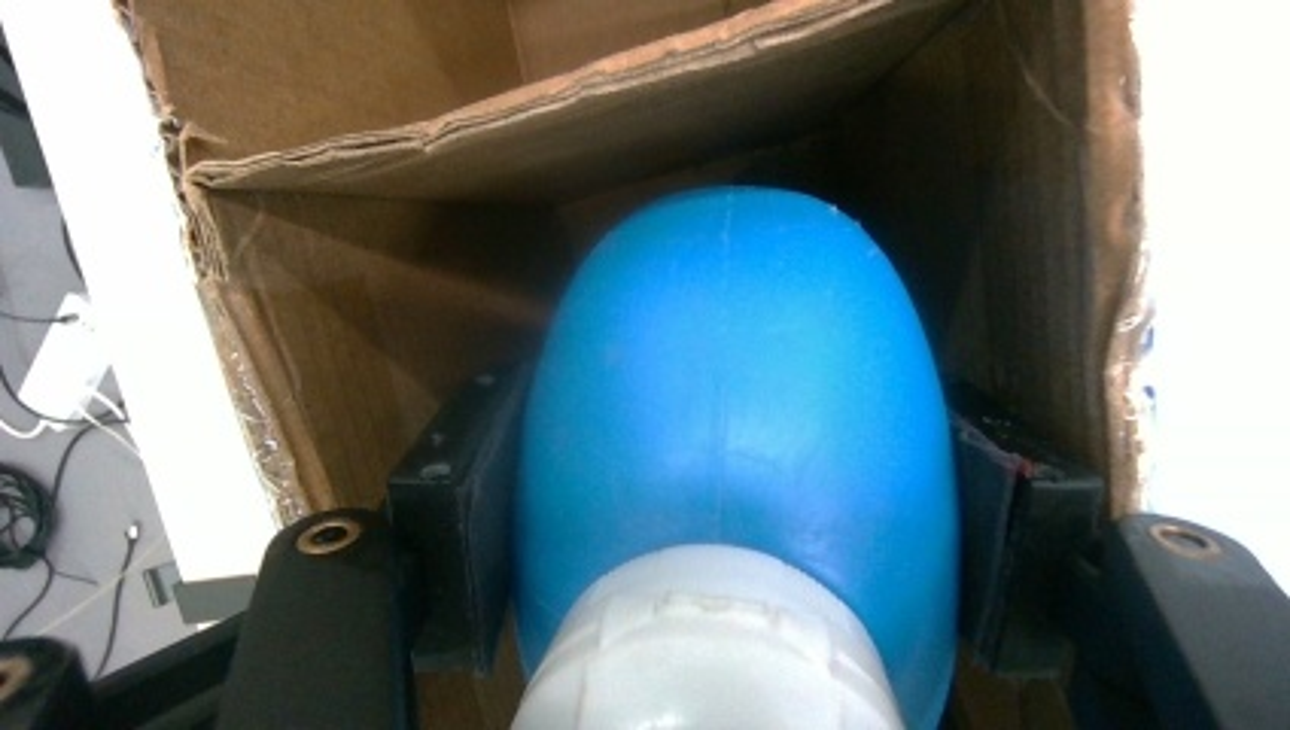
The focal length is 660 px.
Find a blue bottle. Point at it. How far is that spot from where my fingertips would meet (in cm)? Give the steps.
Where the fingertips would meet: pixel (701, 409), depth ≈ 11.4 cm
Blue bottle: pixel (737, 424), depth ≈ 7.1 cm
Ahead = object depth - fingertip depth = 7.1 - 11.4 = -4.3 cm
Right of the fingertips ≈ 0.0 cm
Down from the fingertips ≈ -0.1 cm
Total distance = √(ahead² + right² + down²) = √((-4.3)² + 0.0² + (-0.1)²) = 4.3 cm
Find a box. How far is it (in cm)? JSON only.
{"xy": [418, 144], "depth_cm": 6.9}
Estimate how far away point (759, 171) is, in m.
0.197
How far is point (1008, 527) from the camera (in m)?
0.070
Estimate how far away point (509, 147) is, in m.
0.085
